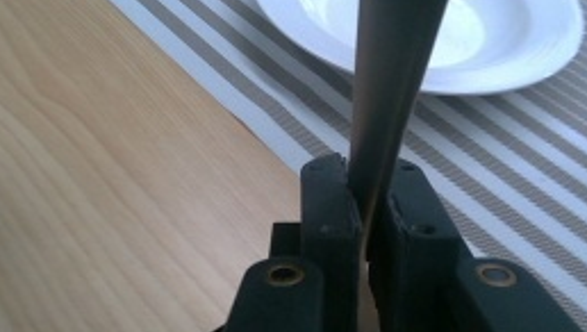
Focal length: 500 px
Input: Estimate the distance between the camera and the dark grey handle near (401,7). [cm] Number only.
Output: 5.6
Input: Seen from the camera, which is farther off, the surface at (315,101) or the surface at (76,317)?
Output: surface at (315,101)
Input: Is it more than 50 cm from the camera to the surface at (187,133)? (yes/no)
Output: No
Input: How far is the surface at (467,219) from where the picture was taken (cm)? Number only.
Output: 24.2
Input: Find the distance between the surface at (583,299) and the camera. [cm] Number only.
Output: 21.8
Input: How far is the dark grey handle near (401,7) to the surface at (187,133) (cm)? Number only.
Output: 22.2
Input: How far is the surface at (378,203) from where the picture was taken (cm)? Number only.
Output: 8.6
